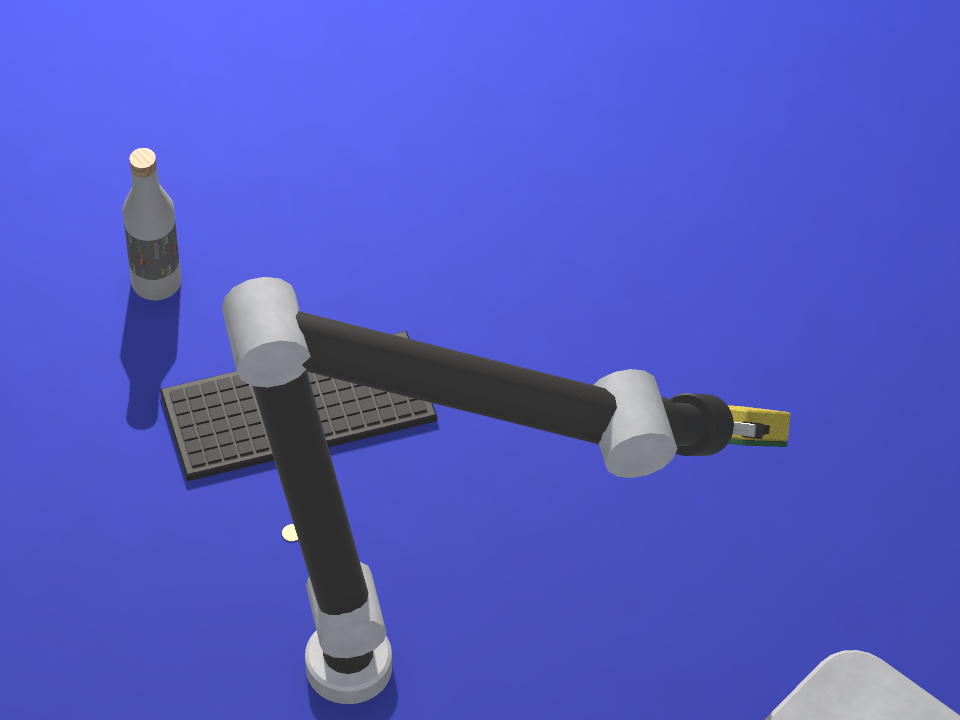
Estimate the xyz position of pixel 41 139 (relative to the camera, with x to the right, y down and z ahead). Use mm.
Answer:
(-543, -273, 4597)

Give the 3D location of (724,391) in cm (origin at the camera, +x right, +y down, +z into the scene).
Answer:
(28.8, 3.7, 436.9)

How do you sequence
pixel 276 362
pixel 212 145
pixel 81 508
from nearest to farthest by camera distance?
pixel 276 362
pixel 81 508
pixel 212 145

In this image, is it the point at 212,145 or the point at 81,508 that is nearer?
the point at 81,508

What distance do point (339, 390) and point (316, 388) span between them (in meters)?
0.027

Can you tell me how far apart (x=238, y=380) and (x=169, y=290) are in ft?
0.534

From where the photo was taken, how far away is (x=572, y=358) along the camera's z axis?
439.8cm

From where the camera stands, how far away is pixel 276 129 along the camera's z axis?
4607mm

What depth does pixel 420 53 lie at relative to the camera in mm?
4681

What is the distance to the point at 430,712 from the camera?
410.8 centimetres

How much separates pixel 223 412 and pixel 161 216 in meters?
0.240

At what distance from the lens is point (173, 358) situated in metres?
4.397

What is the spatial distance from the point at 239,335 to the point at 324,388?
770mm

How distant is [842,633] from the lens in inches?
164.18

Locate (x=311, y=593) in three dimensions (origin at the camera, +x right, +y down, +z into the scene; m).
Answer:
(-0.183, 0.254, 4.039)

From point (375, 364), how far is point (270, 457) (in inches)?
28.37

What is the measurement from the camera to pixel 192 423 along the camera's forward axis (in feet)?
14.173

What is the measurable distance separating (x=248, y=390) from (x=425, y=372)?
2.534 ft

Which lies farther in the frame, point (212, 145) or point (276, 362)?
point (212, 145)

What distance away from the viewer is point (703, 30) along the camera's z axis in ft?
15.437

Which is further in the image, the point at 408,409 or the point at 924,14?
the point at 924,14

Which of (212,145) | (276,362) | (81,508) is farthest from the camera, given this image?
(212,145)

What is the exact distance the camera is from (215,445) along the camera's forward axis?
169.34 inches
